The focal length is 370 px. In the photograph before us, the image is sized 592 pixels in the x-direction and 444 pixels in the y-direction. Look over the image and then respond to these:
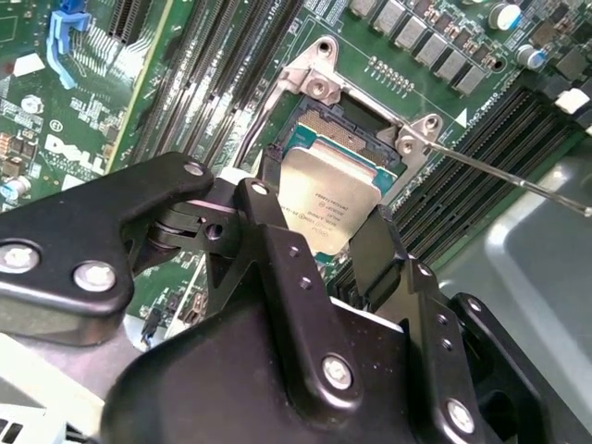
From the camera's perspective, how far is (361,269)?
5.57 inches

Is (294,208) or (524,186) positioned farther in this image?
(294,208)

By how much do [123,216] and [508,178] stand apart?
0.11 meters

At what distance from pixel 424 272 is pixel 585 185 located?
0.10 meters

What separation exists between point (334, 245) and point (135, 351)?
10.7 centimetres

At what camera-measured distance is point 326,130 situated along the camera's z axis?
156 millimetres

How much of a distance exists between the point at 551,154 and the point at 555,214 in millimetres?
27

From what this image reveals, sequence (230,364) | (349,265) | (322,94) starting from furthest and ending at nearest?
1. (349,265)
2. (322,94)
3. (230,364)

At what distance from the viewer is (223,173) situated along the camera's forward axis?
12.1 cm

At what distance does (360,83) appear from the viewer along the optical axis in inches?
5.85

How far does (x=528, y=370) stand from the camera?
9.3 centimetres

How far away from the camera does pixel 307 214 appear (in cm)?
14.9

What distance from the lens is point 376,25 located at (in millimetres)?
131

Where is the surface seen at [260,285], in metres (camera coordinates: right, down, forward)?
(-0.008, 0.015, 0.081)

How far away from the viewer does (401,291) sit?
11.1 centimetres

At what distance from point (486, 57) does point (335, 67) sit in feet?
0.20

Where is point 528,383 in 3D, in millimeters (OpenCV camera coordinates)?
(57, 40, 88)

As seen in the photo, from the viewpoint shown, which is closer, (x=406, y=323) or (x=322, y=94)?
(x=406, y=323)

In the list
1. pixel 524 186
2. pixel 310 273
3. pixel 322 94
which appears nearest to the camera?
pixel 310 273

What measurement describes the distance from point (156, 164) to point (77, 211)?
31 millimetres

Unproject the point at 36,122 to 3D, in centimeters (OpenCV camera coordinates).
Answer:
(-11.3, -4.2, 15.8)

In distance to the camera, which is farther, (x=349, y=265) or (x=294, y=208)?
(x=349, y=265)

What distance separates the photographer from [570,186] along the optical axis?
0.543ft
